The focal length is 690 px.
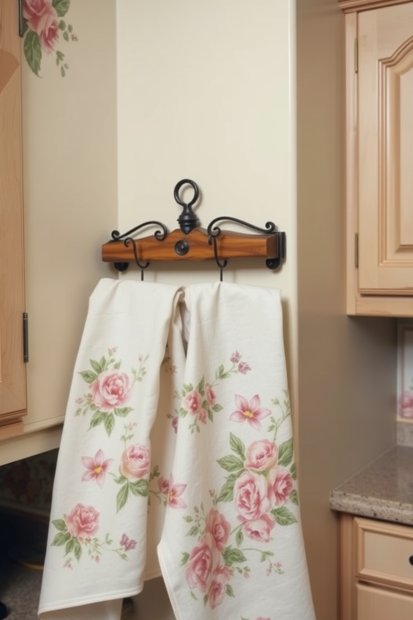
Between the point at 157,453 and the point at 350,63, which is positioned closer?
the point at 157,453

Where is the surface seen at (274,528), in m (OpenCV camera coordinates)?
(0.11, 0.37, 1.16)

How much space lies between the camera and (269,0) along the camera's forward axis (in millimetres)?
1258

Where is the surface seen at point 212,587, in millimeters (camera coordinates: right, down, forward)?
(10, 469, 1162)

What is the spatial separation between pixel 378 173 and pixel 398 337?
0.54 metres

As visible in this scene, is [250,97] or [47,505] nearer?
[250,97]

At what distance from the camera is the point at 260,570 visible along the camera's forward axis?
46.0 inches

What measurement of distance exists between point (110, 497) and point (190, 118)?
0.72 m

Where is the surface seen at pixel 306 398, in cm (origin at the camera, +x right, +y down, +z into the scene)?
(19, 17, 131)

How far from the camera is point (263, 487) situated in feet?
3.84

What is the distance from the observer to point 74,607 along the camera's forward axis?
3.97ft

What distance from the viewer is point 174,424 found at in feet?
4.12

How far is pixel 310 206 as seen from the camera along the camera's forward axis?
132 centimetres

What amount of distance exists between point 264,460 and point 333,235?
516 mm

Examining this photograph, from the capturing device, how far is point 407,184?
147 cm

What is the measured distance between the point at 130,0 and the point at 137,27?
61 mm

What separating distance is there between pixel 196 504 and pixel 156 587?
35 cm

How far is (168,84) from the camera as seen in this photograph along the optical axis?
1.37 meters

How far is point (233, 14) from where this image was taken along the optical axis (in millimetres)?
1294

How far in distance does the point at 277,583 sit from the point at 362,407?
1.85 ft

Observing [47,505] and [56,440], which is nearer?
[56,440]
